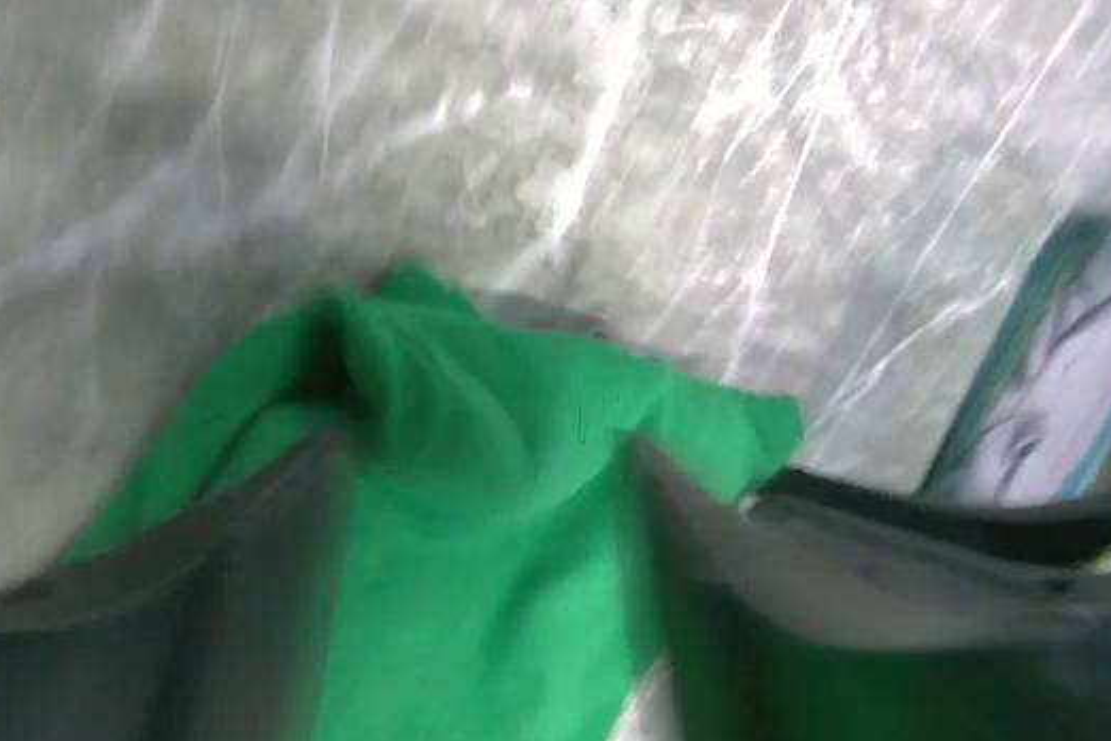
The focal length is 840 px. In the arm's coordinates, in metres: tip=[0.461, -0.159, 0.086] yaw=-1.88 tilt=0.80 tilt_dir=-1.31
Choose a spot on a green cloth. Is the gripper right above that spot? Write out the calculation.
Green cloth: pixel (490, 652)
Where the gripper would land: (388, 377)
Error right in the picture ≈ 0.028 m
Error up in the picture ≈ -0.100 m
Picture right, in the arm's axes = (cos(yaw), sin(yaw)) = (cos(-1.88), sin(-1.88)) = (-0.304, -0.953)
Picture up, in the arm's axes = (-sin(yaw), cos(yaw)) = (0.953, -0.304)
Move = error right × picture right + error up × picture up = 0.028 × (-0.304, -0.953) + (-0.100) × (0.953, -0.304) = (-0.104, 0.004) m
Goal = tip + move = (0.461, -0.159) + (-0.104, 0.004) = (0.357, -0.155) m
Distance to move = √((-0.104)² + 0.004²) = 0.104 m
Lined up (within 0.02 m)? 0.104 ≥ 0.02, so no
